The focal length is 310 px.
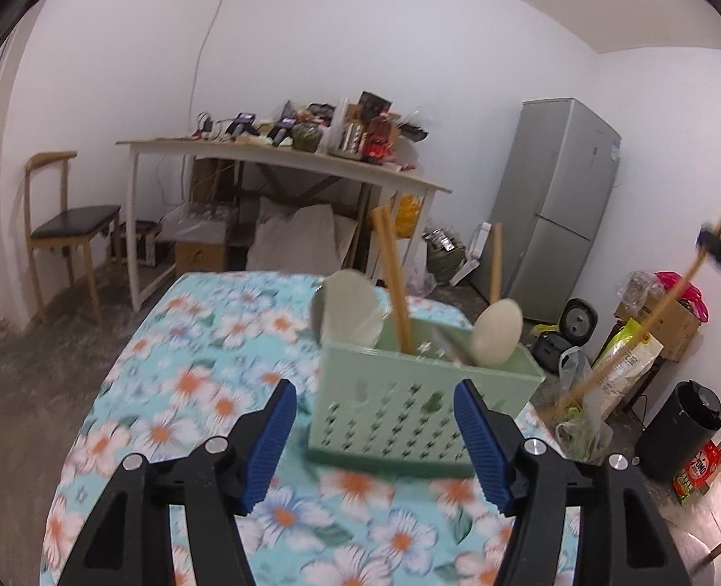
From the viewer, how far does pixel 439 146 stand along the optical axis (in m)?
1.99

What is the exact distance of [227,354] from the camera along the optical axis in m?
0.33

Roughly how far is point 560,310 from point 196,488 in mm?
2434

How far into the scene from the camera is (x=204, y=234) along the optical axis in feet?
3.58

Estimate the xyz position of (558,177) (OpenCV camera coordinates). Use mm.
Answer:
(1209, -736, 1499)

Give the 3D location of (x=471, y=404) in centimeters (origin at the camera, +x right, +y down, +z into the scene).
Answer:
(3.8, 3.8, 9.4)

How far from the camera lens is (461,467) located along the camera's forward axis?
25.5 centimetres

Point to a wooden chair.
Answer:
[63,226]

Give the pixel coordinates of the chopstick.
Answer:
[654,316]

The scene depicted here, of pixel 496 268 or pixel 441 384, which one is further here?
pixel 496 268

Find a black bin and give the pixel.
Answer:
(684, 430)

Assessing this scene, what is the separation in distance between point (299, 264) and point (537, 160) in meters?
1.66

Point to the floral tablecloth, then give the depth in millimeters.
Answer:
[182,385], 265 millimeters

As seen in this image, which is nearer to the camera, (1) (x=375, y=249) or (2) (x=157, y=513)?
(2) (x=157, y=513)

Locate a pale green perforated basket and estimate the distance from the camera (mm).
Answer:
(411, 405), 218 mm

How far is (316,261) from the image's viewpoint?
1510mm

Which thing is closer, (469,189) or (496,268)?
(496,268)

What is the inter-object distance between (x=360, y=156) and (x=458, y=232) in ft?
4.14

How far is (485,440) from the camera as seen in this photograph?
78mm

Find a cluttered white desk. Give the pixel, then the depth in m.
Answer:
(281, 162), 0.863 m

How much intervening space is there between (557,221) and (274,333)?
192.1cm

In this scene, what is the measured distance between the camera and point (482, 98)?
182.6 centimetres

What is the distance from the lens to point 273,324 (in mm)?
395
